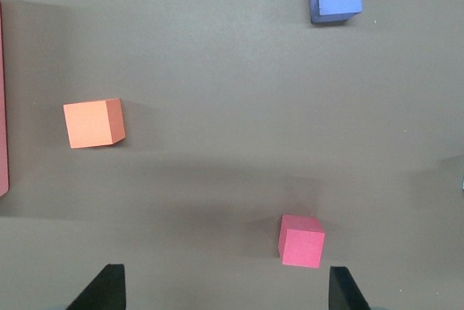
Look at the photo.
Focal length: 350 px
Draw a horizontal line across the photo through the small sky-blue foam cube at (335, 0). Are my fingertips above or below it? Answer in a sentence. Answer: The fingertips appear below the small sky-blue foam cube at (335, 0) in the photo.
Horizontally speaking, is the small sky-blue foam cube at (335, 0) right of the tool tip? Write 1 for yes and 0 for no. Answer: 1
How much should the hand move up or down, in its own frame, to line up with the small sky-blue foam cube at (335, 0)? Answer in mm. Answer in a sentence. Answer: In the gripper's own frame, the vertical correction needed to align with the small sky-blue foam cube at (335, 0) is 226 millimeters up.
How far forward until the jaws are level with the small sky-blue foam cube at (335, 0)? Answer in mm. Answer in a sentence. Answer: The fingertips would come level with the small sky-blue foam cube at (335, 0) after a forward move of 321 millimeters.
